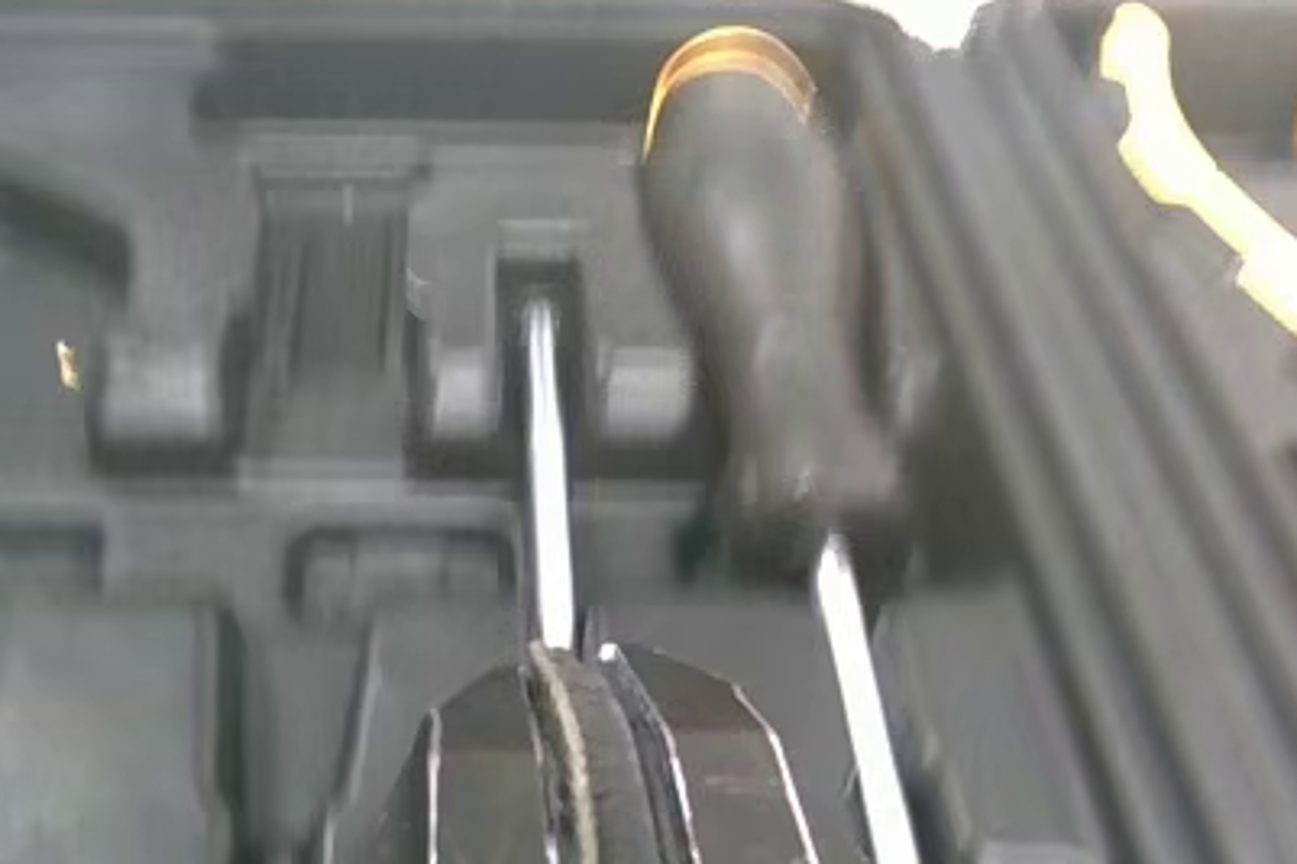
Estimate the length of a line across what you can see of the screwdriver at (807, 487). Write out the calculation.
Physical size ≈ 1.9 cm
Endpoints: (720, 508), (896, 466)
Size in the image = √((896 - 720)² + (508 - 466)²) = 181 px
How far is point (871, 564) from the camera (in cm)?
12.9
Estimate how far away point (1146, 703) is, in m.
0.110
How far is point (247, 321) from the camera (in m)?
0.153
